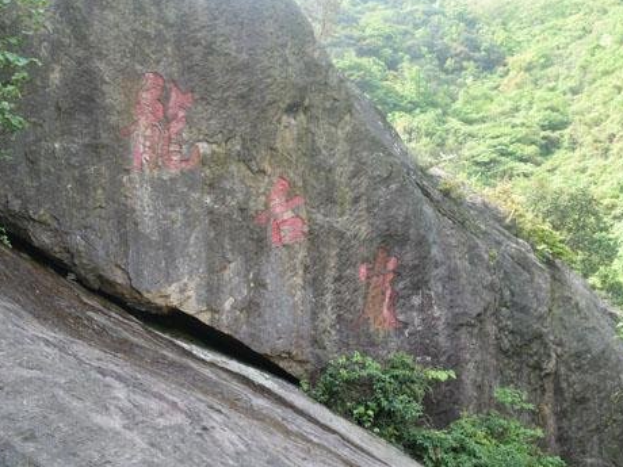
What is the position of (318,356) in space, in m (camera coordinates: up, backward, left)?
(-1.35, -7.42, -0.08)

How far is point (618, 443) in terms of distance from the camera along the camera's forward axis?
36.2 feet

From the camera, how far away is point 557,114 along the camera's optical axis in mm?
31350

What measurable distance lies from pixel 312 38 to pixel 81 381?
515cm

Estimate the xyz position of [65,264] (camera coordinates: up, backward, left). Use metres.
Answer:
(-0.28, -5.98, 2.18)

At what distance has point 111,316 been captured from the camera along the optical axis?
18.8 ft

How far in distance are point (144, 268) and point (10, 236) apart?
119 cm

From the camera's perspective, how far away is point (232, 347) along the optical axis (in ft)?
23.1

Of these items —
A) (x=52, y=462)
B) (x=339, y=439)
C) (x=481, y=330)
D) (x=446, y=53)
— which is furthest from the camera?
(x=446, y=53)

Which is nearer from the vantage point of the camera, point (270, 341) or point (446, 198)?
point (270, 341)

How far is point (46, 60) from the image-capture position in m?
5.97

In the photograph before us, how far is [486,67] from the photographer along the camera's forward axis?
129 ft

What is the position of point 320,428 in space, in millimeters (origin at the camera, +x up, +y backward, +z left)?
(-1672, -5806, -75)

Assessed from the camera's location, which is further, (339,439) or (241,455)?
(339,439)

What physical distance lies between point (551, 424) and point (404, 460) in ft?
14.9

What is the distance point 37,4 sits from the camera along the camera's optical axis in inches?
199

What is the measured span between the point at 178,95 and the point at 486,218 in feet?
18.6

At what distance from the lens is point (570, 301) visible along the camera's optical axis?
10596mm

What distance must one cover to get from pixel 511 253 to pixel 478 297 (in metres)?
1.57

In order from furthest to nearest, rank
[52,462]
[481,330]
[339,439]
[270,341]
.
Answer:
[481,330], [270,341], [339,439], [52,462]

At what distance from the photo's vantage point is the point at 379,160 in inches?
311

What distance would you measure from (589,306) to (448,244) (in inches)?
155

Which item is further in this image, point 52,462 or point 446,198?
point 446,198
